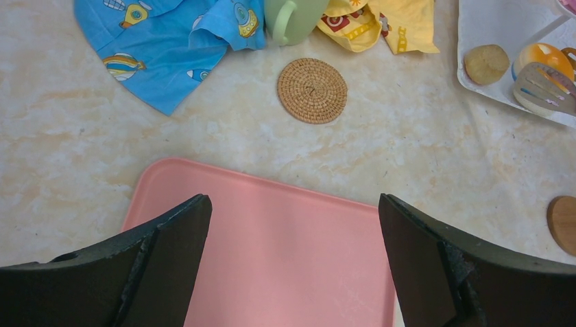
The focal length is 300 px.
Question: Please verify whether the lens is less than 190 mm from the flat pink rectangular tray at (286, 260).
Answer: No

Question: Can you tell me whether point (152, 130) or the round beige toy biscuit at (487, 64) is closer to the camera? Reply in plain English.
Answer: Between point (152, 130) and the round beige toy biscuit at (487, 64), the one closer to the camera is point (152, 130).

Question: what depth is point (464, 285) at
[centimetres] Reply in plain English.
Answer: Point (464, 285) sits 7.3 cm from the camera.

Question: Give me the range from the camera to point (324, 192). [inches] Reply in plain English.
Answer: In camera coordinates, point (324, 192) has a depth of 14.5 in.

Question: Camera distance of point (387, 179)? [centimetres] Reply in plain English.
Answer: The camera is separated from point (387, 179) by 39.1 cm.

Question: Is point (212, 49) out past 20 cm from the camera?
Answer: Yes

